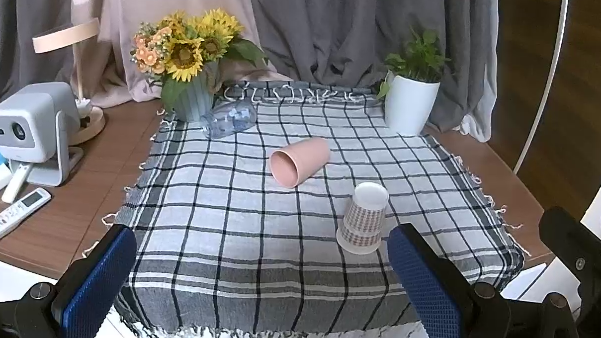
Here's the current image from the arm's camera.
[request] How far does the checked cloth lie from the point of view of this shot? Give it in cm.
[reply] About 47.5 cm.
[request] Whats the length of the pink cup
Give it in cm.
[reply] About 12.4 cm.
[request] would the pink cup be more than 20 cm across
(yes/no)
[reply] No.
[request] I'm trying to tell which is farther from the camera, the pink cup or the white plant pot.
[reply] The white plant pot.
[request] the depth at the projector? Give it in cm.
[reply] About 44.0 cm.
